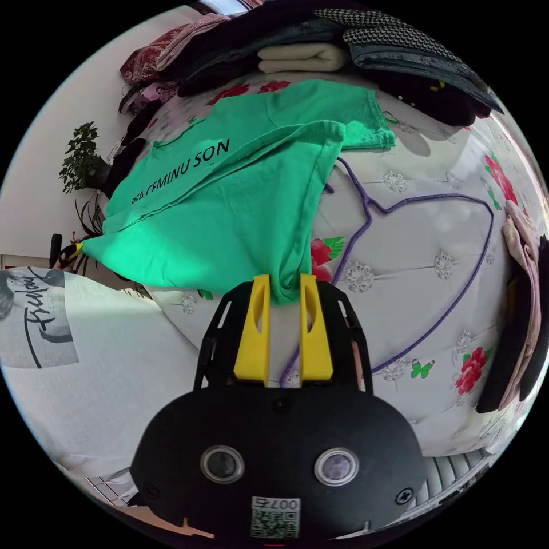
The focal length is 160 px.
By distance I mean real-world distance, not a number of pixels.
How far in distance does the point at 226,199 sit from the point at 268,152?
0.085 m

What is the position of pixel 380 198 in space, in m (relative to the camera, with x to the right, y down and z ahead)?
(0.119, -0.093, 0.145)

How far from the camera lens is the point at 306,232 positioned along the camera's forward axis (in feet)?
0.479

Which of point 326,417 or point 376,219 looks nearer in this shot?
point 326,417

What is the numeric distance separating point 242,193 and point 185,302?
183 millimetres

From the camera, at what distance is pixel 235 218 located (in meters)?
0.191

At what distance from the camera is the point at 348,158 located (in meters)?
0.156

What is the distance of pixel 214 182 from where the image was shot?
0.202 meters

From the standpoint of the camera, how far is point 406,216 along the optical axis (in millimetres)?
136

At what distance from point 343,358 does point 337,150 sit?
0.690ft

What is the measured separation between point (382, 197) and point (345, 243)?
7.4 cm

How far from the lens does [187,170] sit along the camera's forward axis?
0.745 ft

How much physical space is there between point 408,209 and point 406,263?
0.214ft

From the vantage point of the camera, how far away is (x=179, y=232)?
8.68 inches

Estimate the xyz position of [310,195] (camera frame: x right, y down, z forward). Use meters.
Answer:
(0.036, -0.088, 0.150)

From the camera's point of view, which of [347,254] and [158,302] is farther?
[158,302]

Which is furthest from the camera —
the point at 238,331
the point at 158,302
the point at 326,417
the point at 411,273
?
the point at 158,302

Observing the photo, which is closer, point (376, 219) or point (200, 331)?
point (376, 219)

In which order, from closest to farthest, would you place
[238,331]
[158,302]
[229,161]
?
[238,331]
[229,161]
[158,302]

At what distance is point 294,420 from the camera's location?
3.9cm

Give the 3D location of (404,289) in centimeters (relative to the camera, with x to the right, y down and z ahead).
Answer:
(13.6, 0.9, 13.7)

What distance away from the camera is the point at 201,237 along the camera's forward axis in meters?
0.206

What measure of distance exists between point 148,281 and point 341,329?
31.4cm
